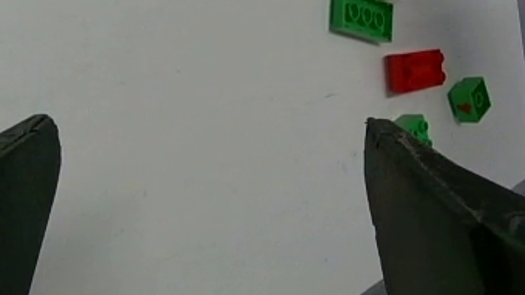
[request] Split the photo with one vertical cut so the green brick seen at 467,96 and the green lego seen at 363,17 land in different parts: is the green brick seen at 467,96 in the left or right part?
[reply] right
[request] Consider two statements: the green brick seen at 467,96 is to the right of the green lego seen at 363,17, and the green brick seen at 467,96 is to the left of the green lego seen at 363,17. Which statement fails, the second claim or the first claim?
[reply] the second claim
